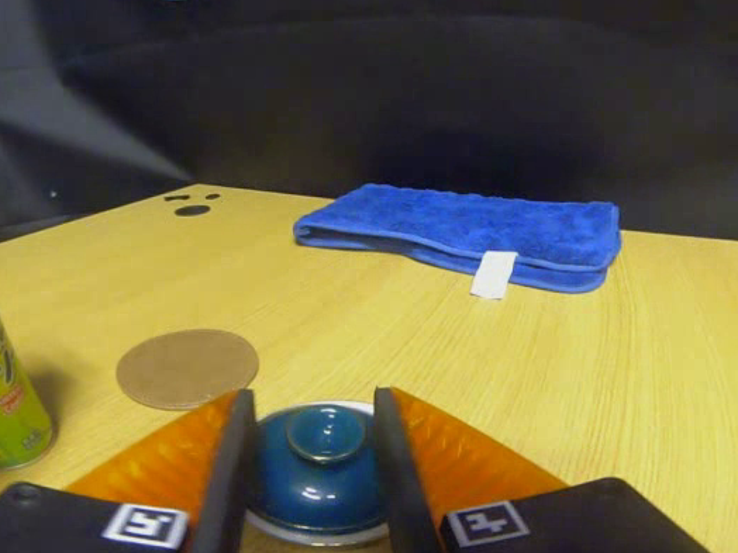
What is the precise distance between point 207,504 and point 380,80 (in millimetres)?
509

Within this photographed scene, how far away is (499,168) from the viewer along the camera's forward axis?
499mm

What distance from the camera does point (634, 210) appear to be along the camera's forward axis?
46.9 centimetres

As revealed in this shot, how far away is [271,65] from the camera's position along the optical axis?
504 mm

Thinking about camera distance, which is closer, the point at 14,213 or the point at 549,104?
the point at 549,104

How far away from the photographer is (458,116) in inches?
18.81

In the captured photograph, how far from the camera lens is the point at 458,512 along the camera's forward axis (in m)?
0.077

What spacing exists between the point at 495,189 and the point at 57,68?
754 mm

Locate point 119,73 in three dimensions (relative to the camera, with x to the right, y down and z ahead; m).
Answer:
(-0.399, -0.357, 0.571)

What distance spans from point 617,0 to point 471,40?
0.186 meters

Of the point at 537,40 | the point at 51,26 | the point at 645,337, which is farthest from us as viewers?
the point at 51,26

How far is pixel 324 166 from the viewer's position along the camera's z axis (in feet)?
1.863

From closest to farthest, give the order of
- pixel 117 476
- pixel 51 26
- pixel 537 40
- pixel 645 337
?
pixel 117 476
pixel 645 337
pixel 537 40
pixel 51 26

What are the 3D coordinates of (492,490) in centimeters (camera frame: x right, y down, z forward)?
(2.9, 5.7, 9.1)

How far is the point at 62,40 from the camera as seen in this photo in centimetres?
55.4

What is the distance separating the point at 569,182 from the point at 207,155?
502mm

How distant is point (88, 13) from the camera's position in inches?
20.29

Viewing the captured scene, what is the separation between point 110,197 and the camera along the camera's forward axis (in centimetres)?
64.7

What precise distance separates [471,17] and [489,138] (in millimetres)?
159

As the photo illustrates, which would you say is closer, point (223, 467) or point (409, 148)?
point (223, 467)

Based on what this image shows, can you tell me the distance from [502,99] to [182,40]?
0.448 m

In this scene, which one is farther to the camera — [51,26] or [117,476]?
[51,26]

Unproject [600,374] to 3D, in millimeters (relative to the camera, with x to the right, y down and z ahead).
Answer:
(146, 76, 254)
